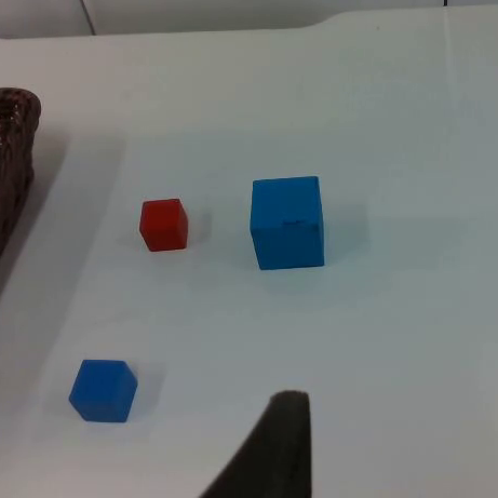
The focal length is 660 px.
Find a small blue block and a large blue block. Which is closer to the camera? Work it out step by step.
Small blue block: at (103, 390), depth ≈ 41.2 cm
Large blue block: at (286, 223), depth ≈ 46.4 cm
Compare the depths: 41.2 < 46.4
Closer: small blue block
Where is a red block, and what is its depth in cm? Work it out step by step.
Location: (164, 224)
Endpoints: (164, 200), (164, 251)
Apparent span = 251 − 200 = 51 px
Physical span ≈ 4.0 cm
Distance = focal length × physical span / apparent span = 660 × 4.0 / 51 = 51.8 cm
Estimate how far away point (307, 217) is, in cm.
46.6
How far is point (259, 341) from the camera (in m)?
0.460
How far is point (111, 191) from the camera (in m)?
0.568
